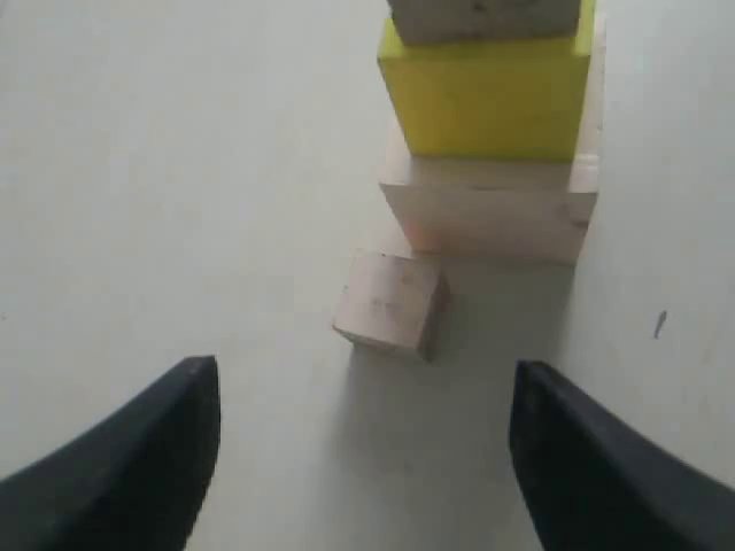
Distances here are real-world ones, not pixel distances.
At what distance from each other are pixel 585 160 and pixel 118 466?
177 mm

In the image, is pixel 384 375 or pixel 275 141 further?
pixel 275 141

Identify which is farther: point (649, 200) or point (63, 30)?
point (63, 30)

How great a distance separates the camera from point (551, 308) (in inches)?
10.35

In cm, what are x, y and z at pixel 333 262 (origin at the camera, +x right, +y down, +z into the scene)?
(-1.7, 0.7, 29.8)

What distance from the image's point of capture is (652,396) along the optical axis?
24.0cm

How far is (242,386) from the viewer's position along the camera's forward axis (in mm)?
286

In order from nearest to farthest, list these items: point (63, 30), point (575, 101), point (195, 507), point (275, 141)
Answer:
point (195, 507)
point (575, 101)
point (275, 141)
point (63, 30)

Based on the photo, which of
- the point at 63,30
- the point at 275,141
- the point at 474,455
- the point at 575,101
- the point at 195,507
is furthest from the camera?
the point at 63,30

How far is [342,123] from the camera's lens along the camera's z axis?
12.91 inches

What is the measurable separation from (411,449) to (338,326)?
66 mm

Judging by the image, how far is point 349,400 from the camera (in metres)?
0.270

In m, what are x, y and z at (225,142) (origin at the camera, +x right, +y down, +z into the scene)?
(-0.085, -0.065, 0.344)

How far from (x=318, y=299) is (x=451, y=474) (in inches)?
4.15

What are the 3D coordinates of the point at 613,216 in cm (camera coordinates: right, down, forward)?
(11.8, -1.6, 27.1)

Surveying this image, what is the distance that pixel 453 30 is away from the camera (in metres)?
0.156

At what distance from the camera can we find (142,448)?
8.3 cm

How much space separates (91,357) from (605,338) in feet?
0.871

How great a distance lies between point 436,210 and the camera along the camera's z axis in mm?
234

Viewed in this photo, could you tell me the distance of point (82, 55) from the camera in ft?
1.324

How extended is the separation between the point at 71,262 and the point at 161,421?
0.291 m

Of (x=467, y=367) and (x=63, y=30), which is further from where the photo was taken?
(x=63, y=30)

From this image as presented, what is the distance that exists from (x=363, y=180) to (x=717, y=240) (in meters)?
0.171
